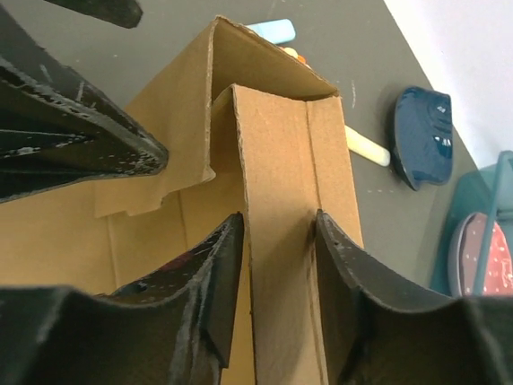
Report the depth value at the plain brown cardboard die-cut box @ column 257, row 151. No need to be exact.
130 mm
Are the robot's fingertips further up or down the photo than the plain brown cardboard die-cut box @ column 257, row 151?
Down
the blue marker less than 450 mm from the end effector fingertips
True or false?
True
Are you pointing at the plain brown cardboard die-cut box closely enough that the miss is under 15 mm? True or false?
False
